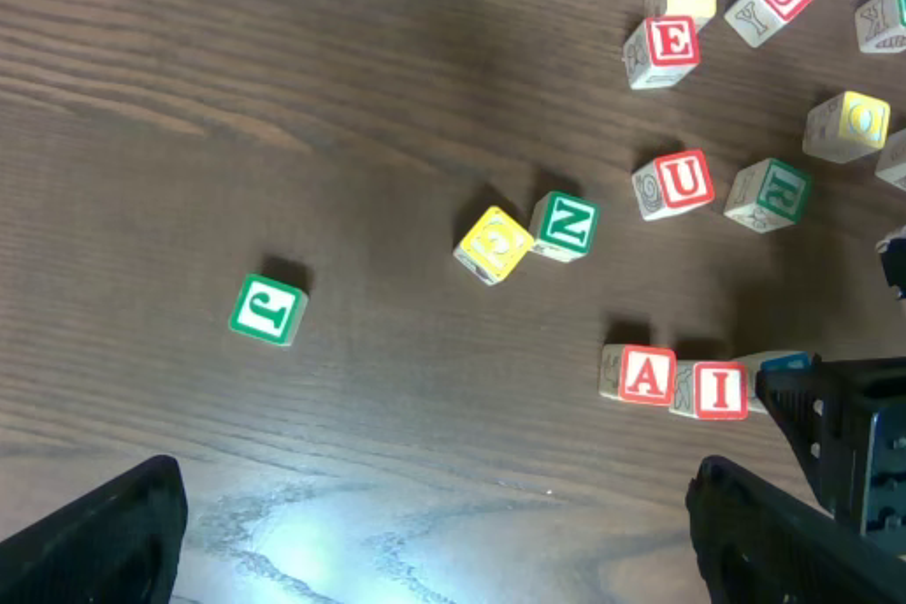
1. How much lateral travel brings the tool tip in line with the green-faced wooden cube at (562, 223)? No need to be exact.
right: 3 in
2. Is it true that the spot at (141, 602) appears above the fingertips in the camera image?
no
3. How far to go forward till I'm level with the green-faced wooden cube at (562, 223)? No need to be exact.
about 9 in
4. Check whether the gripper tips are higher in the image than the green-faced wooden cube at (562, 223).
no
